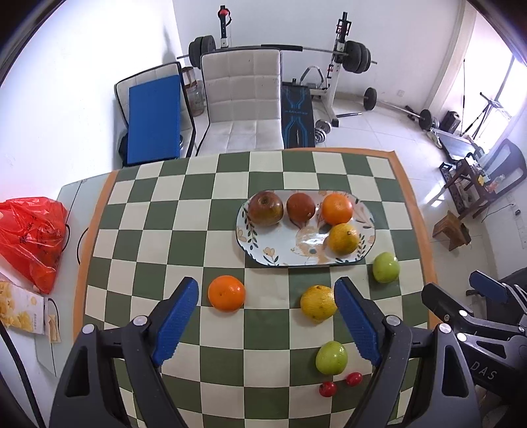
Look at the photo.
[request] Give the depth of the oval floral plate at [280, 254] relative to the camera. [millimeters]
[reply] Roughly 362 millimeters
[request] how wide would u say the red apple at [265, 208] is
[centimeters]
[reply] Roughly 6.5 centimeters
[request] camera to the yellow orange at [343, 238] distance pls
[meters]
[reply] Roughly 0.322 meters
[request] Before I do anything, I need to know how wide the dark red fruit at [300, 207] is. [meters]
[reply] Roughly 0.053 meters
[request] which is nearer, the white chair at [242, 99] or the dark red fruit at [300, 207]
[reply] The dark red fruit
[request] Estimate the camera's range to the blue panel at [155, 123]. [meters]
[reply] Roughly 0.778 meters
